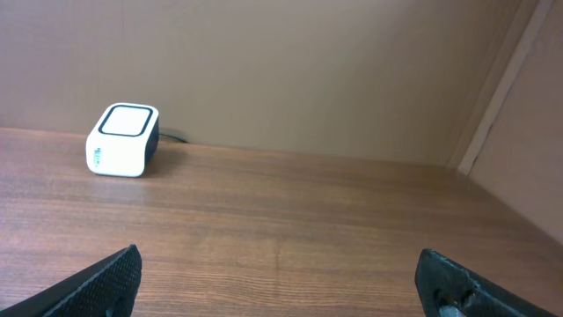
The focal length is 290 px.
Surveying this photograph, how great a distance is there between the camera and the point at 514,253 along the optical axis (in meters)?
0.43

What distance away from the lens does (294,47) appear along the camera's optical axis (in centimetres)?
56.0

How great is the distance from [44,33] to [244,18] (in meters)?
0.36

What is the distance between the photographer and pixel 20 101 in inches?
21.86

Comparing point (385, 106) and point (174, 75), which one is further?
point (385, 106)

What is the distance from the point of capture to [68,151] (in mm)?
519

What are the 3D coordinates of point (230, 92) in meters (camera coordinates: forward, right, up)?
(0.588, -0.099, 0.133)

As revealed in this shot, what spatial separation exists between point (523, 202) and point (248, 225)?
1.766 feet

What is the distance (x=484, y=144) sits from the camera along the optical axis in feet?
2.13

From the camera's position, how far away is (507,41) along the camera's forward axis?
1.927 ft

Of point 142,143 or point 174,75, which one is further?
point 174,75

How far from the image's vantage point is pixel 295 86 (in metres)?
0.59

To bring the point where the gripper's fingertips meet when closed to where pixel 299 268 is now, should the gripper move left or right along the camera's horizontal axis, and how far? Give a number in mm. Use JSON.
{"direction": "right", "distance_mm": 25}

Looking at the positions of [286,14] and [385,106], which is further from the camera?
[385,106]

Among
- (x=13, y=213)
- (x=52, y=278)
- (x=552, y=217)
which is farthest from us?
(x=552, y=217)

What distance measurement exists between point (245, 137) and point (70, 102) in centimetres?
35.6

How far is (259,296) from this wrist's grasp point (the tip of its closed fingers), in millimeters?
235

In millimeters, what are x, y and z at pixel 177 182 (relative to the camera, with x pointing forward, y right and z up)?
(478, -170, -42)

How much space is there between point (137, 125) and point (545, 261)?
679 millimetres

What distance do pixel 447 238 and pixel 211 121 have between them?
1.592 feet

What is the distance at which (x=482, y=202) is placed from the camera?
22.31 inches

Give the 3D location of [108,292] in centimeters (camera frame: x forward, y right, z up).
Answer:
(7.7, -4.6, -3.7)

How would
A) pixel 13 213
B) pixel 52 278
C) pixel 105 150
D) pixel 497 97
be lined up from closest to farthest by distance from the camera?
pixel 52 278
pixel 13 213
pixel 105 150
pixel 497 97

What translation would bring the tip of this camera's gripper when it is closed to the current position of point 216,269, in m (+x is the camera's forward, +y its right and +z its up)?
(0.230, -0.071, -0.092)

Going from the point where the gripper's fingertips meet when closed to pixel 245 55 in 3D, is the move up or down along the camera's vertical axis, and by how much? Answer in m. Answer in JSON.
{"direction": "up", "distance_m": 0.234}

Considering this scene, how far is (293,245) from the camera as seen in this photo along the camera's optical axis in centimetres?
38.0

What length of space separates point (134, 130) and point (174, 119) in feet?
0.44
